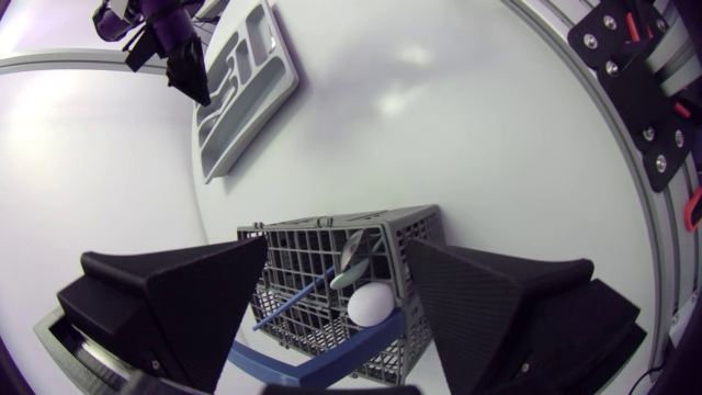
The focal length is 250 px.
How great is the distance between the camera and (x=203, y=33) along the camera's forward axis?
1096mm

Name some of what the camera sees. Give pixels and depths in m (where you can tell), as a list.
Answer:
- thin blue stick (292, 302): 0.194 m
- metal spoon (351, 256): 0.154 m
- grey wire cutlery basket (329, 258)
- blue handle (280, 367): 0.099 m

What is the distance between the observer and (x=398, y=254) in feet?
0.51

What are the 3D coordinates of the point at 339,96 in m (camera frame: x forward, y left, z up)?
(0.333, 0.002, 0.116)

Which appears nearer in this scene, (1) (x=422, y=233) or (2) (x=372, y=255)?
(2) (x=372, y=255)

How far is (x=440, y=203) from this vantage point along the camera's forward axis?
0.25 m

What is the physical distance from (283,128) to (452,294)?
1.285 feet

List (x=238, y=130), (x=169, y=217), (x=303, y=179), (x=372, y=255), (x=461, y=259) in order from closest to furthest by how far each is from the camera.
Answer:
1. (x=461, y=259)
2. (x=372, y=255)
3. (x=303, y=179)
4. (x=238, y=130)
5. (x=169, y=217)

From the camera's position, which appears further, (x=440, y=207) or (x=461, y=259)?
(x=440, y=207)

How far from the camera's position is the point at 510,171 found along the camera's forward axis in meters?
0.20

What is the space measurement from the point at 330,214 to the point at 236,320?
0.28m

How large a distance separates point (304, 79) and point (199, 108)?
1.231ft

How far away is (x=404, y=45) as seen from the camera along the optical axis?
0.27 metres

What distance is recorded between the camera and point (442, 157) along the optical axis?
24.7cm

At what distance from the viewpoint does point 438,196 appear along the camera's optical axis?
252 millimetres

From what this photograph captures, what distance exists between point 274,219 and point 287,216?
0.04 m

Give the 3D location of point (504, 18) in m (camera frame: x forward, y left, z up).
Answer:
(0.183, -0.176, 0.174)

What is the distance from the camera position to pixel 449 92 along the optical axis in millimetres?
236
